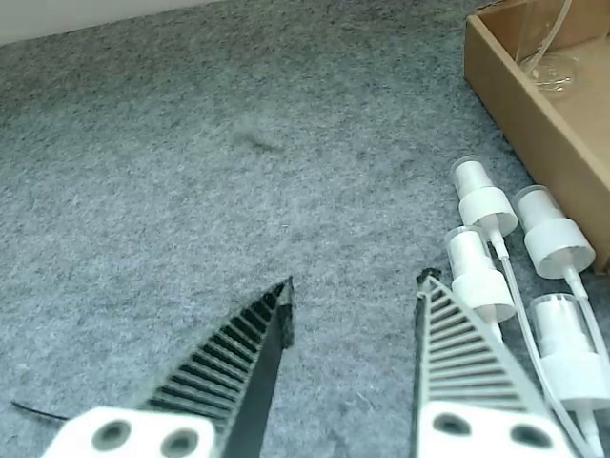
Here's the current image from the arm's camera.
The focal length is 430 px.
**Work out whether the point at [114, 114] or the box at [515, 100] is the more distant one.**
The point at [114, 114].

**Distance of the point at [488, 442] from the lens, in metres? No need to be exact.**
0.07 metres.

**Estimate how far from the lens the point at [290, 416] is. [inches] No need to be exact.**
7 inches.

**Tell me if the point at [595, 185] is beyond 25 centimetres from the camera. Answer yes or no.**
No.

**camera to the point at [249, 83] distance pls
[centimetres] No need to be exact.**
31 centimetres.

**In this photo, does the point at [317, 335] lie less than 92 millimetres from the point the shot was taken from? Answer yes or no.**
No.

